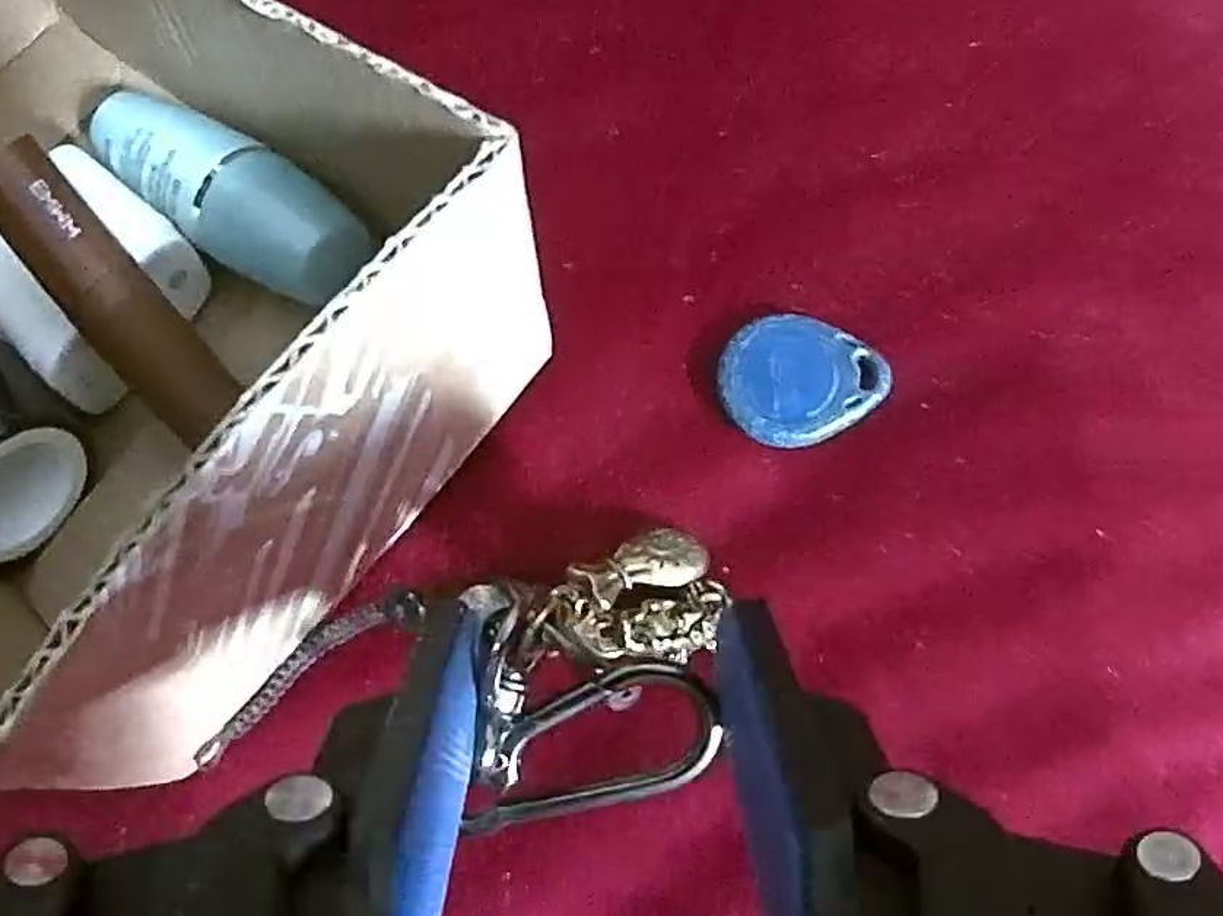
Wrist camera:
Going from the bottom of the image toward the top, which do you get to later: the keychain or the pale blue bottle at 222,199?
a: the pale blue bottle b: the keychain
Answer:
a
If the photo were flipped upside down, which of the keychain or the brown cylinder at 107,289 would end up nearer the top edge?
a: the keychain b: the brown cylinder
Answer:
a
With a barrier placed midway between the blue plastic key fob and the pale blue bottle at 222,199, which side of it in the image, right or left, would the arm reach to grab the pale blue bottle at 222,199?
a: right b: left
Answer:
b
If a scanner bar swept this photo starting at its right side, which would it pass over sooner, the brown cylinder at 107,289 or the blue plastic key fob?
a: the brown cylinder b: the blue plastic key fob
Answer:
b
